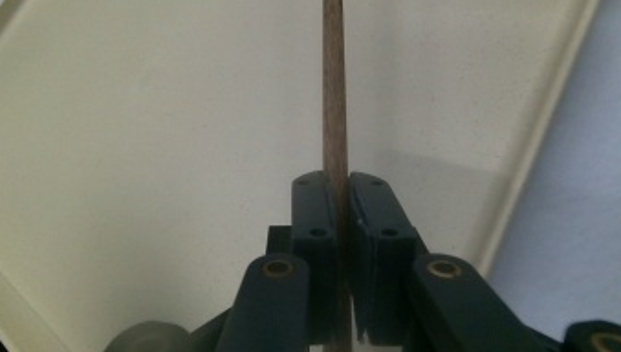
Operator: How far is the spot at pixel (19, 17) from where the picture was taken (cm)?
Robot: 30.6 cm.
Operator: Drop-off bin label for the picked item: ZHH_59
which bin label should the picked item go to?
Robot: ZHH_59
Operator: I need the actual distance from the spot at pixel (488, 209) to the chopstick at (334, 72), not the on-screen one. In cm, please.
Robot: 6.1 cm.
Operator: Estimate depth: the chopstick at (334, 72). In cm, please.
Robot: 11.3 cm.
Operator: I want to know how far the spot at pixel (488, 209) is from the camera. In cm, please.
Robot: 11.9 cm.
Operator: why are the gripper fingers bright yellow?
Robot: They aren't yellow, they're dark grey or black.
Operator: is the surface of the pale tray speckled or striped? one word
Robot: Speckled
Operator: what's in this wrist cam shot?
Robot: A dark gripper has its jaws around a thin brown stick, over a cream-coloured tray.
